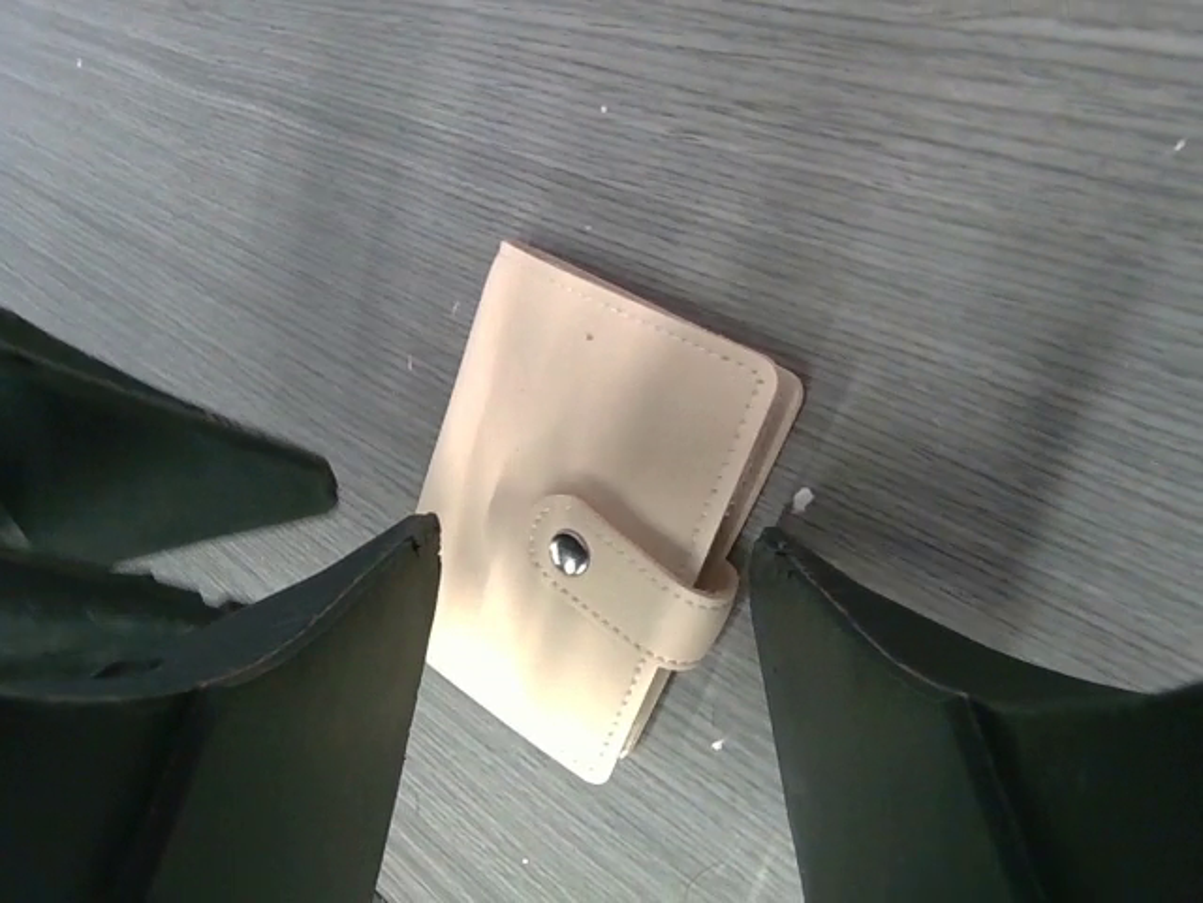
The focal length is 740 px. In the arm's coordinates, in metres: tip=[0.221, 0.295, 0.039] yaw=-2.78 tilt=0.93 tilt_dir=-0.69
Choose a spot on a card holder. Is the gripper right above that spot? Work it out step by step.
Card holder: pixel (611, 437)
Where the gripper would land: (598, 537)
Gap right in the image ≈ 0.002 m
Gap up in the image ≈ 0.020 m
Image right, in the arm's axes = (cos(yaw), sin(yaw)) = (cos(-2.78), sin(-2.78)) = (-0.935, -0.354)
Image up, in the arm's axes = (-sin(yaw), cos(yaw)) = (0.354, -0.935)
Move = gap right × image right + gap up × image up = 0.002 × (-0.935, -0.354) + 0.020 × (0.354, -0.935) = (0.005, -0.019) m
New position = tip + move = (0.221, 0.295) + (0.005, -0.019) = (0.226, 0.276) m
Distance to move = √(0.005² + (-0.019)²) = 0.01965 m
Lined up (within 0.02 m)? 0.01965 < 0.02, so yes
